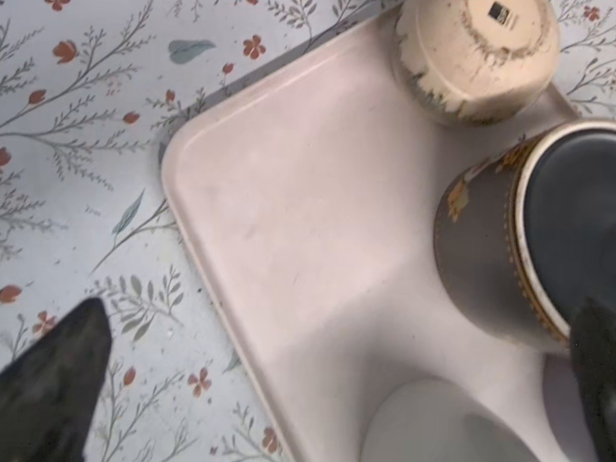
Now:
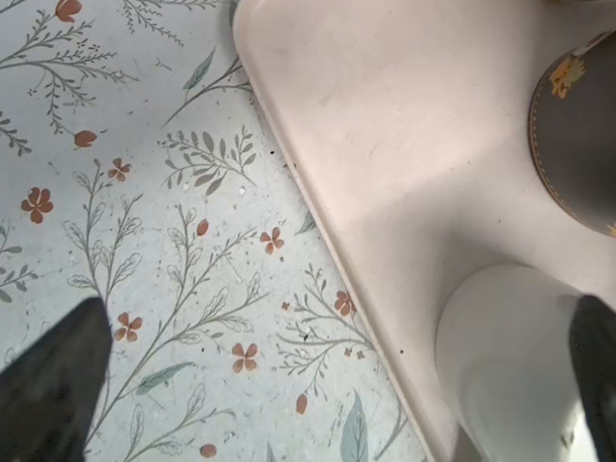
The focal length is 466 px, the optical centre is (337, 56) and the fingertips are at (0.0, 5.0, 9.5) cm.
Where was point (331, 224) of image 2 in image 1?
[257, 358]
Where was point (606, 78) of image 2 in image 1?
[482, 209]
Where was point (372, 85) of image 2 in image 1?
[293, 215]
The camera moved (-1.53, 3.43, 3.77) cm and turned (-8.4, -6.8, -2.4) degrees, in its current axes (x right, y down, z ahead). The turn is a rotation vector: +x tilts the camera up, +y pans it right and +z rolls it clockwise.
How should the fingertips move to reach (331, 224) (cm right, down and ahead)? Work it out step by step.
Same point in image 1: (257, 358)
Lens distortion: small, but non-square pixels can throw off triangulation
Depth ≈ 25.5 cm
Right of the camera ≈ -0.3 cm
Down from the camera ≈ 8.6 cm
From the fingertips = (right, down, depth) - fingertips = (-0.3, 8.6, 25.5) - (0.0, 5.0, 9.5) = (-0.3, 3.6, 16.0) cm
Between the fingers? no
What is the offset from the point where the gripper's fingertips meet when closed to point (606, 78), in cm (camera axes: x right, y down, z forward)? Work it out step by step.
Same point in image 1: (482, 209)
Lens distortion: small
Without the rotation = (482, 209) rotated by (8.4, 6.8, 2.4) degrees = (533, 148)
Disparity in x = 533 - 606 = -73 px
Pixels from centre = 533 - 337 = 196 px
Depth = (focal length · move right - pixels from centre · move ahead) / disparity = (466 · (-1.53) - 196 · 3.77) / (-73) = (-712.98 - 738.92) / (-73) = -1451.9 / (-73) = 19.9 cm
Right of the camera = (x - centre x) · depth / focal length = (606 - 337) · 19.9 / 466 = 11.5 cm
Down from the camera = (y - centre y) · depth / focal length = (78 - 56) · 19.9 / 466 = 0.9 cm
From the fingertips = (right, down, depth) - fingertips = (11.5, 0.9, 19.9) - (0.0, 5.0, 9.5) = (11.5, -4.1, 10.4) cm
Between the fingers? no
